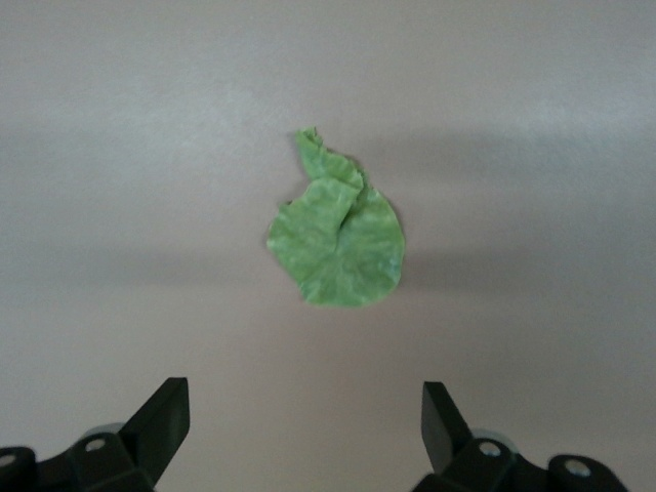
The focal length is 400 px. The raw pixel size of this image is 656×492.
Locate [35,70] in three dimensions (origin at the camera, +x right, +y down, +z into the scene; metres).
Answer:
(-0.228, -0.139, 0.304)

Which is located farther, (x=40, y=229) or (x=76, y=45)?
(x=40, y=229)

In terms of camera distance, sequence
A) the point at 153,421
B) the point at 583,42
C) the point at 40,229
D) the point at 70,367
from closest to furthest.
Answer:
1. the point at 153,421
2. the point at 583,42
3. the point at 40,229
4. the point at 70,367

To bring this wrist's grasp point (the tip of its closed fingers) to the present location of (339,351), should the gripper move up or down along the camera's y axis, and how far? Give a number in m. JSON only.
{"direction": "down", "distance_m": 0.030}

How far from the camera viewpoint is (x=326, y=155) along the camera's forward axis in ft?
1.006

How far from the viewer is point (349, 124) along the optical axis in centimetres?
31.0

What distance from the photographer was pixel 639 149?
0.309m

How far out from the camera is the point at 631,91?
298 millimetres

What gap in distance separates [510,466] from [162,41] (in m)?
0.337

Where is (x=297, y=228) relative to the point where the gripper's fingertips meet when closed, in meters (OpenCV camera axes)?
(-0.017, -0.080, 0.159)

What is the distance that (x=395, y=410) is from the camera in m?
0.378

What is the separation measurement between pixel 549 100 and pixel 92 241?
38.9cm

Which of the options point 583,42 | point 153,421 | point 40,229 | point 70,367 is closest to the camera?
point 153,421

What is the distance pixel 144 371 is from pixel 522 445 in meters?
0.372

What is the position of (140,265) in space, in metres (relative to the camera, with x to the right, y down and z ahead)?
(-0.166, 0.014, 0.345)

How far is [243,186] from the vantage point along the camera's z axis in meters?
0.324

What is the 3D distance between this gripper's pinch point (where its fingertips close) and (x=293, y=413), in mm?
239

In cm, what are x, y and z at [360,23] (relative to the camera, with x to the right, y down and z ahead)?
(2.1, -16.7, 29.0)

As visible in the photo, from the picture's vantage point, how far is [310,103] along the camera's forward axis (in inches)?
12.05

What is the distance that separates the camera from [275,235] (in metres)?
0.330

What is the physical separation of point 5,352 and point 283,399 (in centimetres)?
26.6

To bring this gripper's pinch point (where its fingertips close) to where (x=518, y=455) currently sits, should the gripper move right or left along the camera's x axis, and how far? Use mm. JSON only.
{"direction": "right", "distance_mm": 60}

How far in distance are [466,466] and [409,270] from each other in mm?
248

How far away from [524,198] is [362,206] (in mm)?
132

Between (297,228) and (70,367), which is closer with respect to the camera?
(297,228)

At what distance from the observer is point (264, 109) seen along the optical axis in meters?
0.308

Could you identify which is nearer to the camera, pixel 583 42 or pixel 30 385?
pixel 583 42
